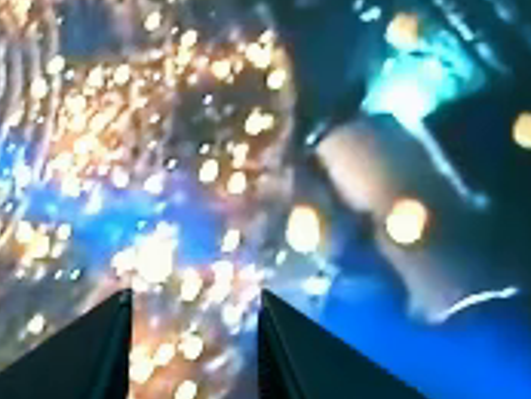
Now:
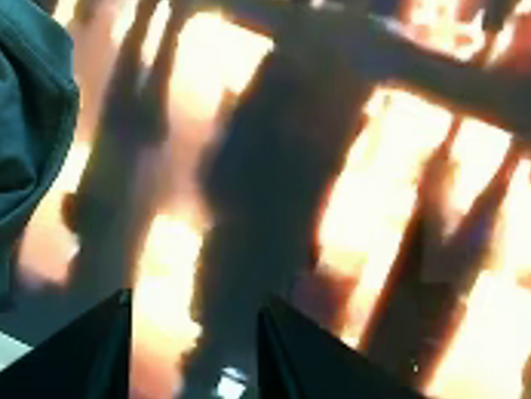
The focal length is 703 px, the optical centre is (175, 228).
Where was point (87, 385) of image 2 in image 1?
on the gripper
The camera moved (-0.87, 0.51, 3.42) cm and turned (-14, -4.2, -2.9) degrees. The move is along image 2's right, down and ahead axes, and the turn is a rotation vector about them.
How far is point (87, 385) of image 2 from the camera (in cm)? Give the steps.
Same point in image 1: it moves with the camera, so can't triangulate
Depth by eye: about 11.8 cm
